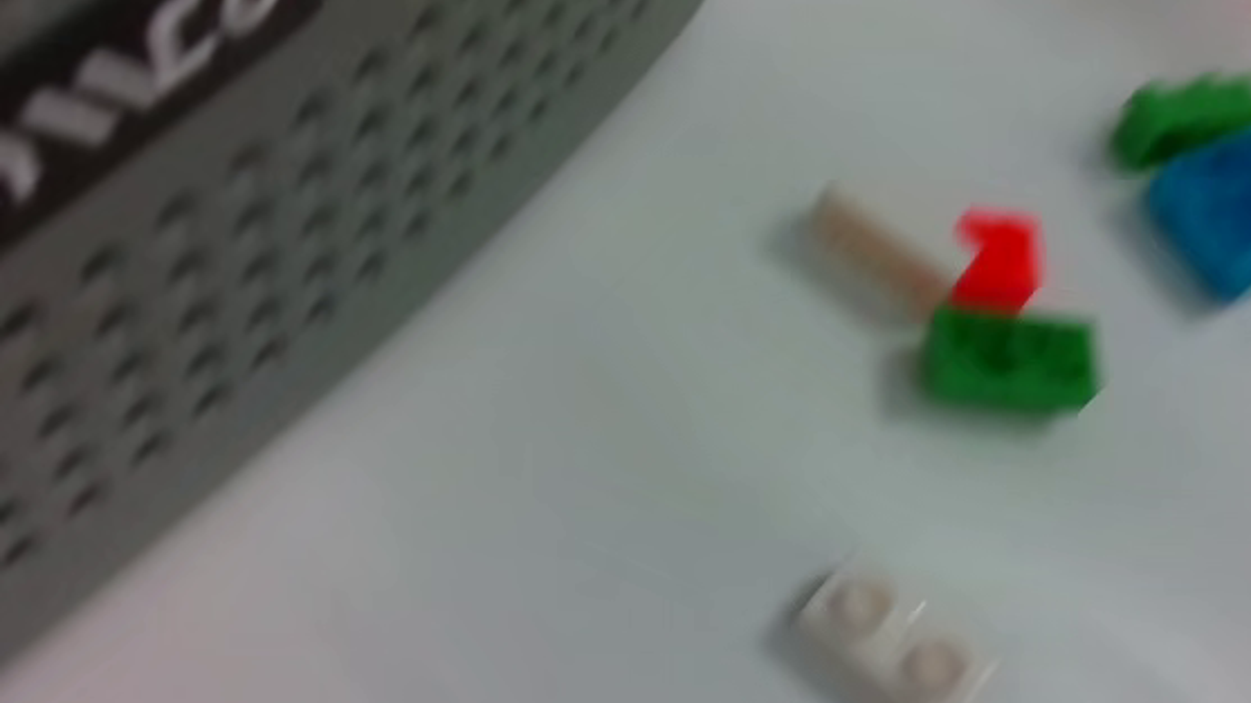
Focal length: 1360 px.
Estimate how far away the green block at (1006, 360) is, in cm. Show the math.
Real size ≈ 3.3 cm
Edge pixels: (923, 352), (1098, 369)
Apparent size = sqrt((1098 - 923)^2 + (369 - 352)^2) = 176 px
Distance from the camera = focal length * real size / apparent size = 1360 * 3.3 / 176 = 25.5 cm
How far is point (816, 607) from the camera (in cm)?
23.3
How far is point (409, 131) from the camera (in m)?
0.191
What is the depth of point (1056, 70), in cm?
31.7
